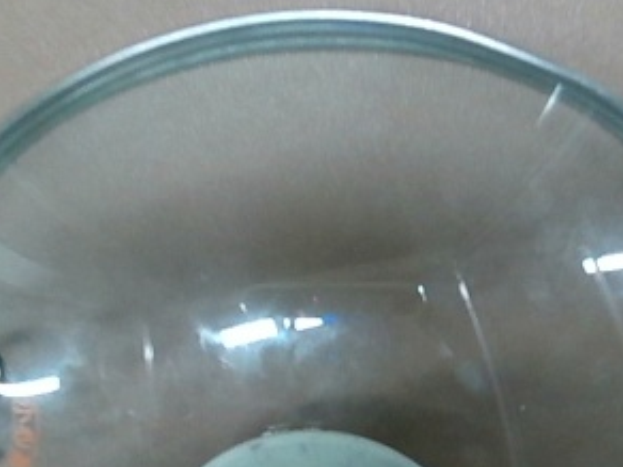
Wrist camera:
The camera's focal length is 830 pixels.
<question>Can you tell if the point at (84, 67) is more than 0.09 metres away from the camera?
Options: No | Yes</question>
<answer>Yes</answer>
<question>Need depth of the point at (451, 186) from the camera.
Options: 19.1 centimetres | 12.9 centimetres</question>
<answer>19.1 centimetres</answer>
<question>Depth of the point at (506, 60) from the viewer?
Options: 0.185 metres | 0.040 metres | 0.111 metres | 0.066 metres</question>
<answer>0.185 metres</answer>
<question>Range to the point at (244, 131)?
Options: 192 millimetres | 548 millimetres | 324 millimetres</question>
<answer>192 millimetres</answer>
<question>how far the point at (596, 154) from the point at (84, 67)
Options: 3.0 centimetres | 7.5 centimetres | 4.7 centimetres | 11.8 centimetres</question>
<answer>11.8 centimetres</answer>
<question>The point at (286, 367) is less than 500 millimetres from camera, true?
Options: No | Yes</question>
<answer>Yes</answer>
